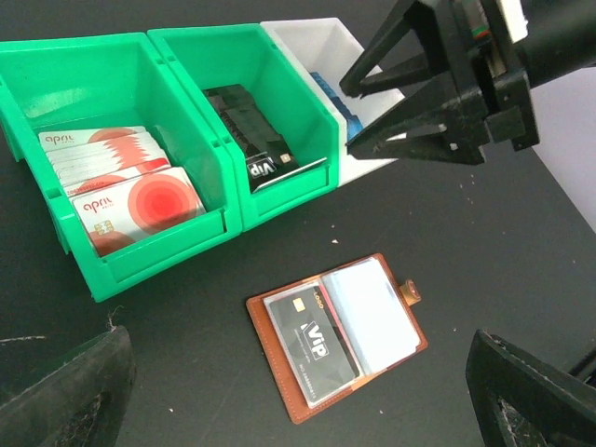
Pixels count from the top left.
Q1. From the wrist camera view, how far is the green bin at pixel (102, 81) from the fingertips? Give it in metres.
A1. 0.292 metres in a straight line.

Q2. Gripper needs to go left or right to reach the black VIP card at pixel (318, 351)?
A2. Going by the photo, right.

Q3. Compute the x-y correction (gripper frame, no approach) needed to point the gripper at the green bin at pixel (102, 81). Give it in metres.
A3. Move the gripper 0.160 metres to the left and 0.049 metres up.

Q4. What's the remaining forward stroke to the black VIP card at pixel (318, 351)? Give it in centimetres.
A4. Roughly 15.4 centimetres ahead of the tips.

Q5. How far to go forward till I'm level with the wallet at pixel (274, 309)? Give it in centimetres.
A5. Approx. 16.9 centimetres.

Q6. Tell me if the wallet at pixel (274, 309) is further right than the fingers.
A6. Nope

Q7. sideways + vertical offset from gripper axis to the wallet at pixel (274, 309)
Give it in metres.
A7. In the tool frame, pointing the fingers straight at the wallet at pixel (274, 309) calls for a shift of 0.023 metres to the left and 0.120 metres down.

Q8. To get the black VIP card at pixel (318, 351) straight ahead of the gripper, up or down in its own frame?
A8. The gripper should go down.

